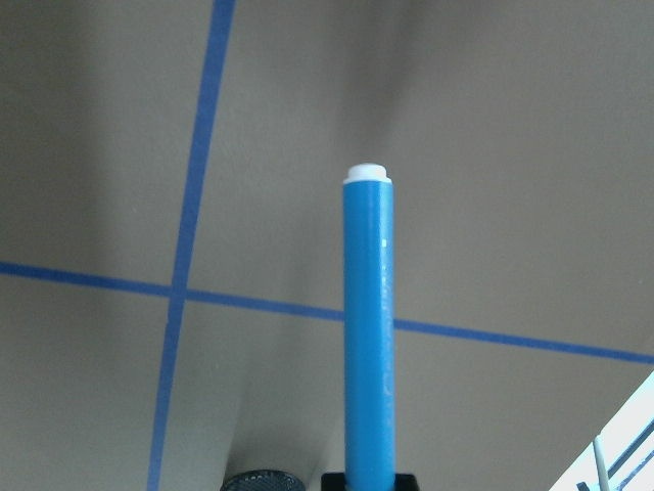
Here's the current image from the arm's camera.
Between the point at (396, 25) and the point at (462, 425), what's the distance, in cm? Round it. Just about 35 centimeters.
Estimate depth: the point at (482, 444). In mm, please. The depth is 457 millimeters.
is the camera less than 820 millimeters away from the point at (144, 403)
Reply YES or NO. YES
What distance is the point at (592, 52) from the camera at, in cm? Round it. Close to 27 centimeters.
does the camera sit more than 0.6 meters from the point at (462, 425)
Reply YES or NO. NO
